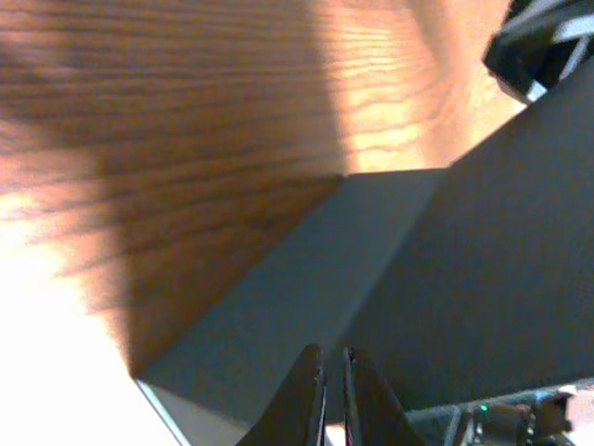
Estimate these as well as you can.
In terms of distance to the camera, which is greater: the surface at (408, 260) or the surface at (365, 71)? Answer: The surface at (365, 71)
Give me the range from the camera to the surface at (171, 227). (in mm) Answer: Roughly 199 mm
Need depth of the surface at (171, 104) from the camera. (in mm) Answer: Roughly 198 mm
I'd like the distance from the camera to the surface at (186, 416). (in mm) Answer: Roughly 169 mm
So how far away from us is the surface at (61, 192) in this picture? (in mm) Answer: Roughly 162 mm
